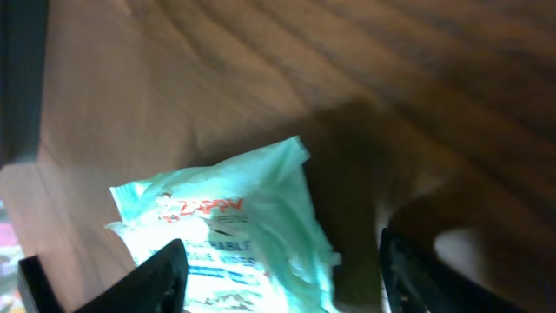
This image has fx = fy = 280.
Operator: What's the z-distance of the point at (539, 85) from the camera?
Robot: About 6.8cm
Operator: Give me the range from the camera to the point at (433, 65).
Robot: About 8.0cm
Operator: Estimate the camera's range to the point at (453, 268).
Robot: About 8.3cm
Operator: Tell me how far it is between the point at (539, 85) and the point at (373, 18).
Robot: About 4.7cm
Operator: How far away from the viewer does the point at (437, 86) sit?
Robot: About 8.0cm
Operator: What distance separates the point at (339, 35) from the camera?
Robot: About 9.6cm
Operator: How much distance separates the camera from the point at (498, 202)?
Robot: About 7.5cm
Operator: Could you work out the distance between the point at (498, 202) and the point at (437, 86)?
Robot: About 3.5cm
